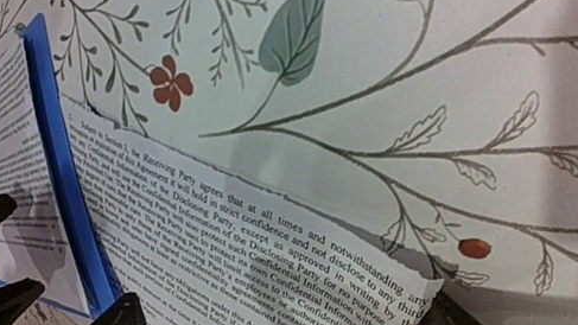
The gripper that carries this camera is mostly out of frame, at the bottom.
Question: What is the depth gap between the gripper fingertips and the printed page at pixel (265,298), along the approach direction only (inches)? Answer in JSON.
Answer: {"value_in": 0.9}

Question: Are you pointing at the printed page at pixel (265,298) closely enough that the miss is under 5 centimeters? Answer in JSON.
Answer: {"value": true}

